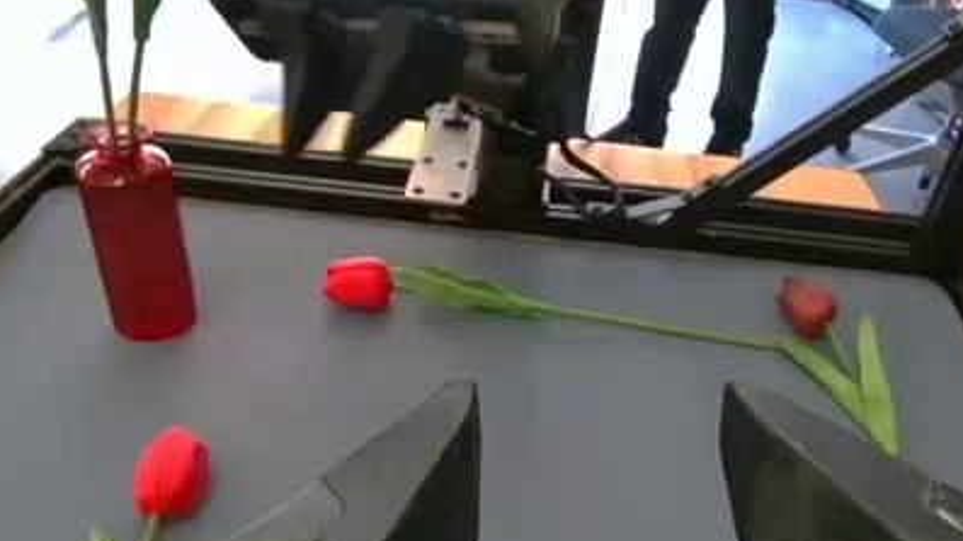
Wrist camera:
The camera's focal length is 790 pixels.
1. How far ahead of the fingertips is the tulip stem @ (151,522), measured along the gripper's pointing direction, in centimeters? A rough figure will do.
About 22 centimeters
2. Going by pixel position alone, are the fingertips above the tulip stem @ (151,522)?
Yes
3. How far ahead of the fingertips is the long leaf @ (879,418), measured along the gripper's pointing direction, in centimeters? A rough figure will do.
About 34 centimeters
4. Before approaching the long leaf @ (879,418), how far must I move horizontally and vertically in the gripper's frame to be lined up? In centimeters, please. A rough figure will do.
Right by 21 centimeters, down by 19 centimeters
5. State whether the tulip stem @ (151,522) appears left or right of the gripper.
Left
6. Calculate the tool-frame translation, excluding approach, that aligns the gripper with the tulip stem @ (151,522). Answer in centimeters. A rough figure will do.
Left by 20 centimeters, down by 18 centimeters
